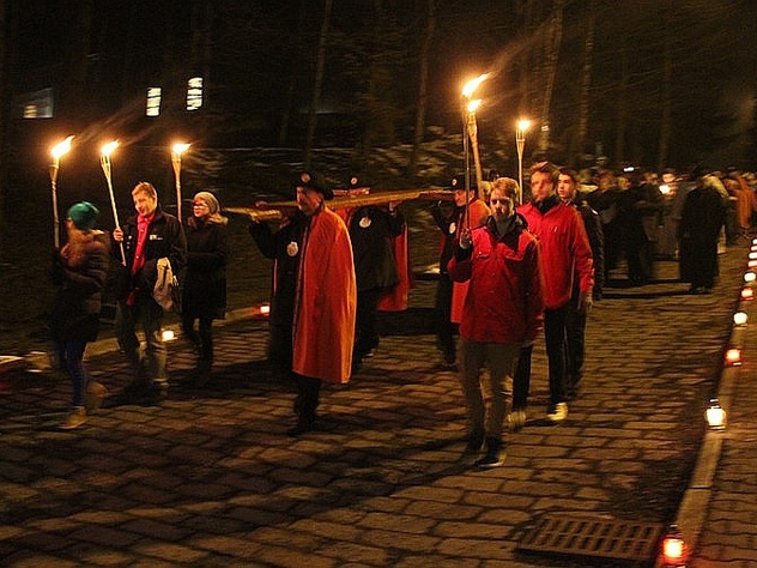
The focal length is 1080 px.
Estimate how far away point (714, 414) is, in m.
7.574
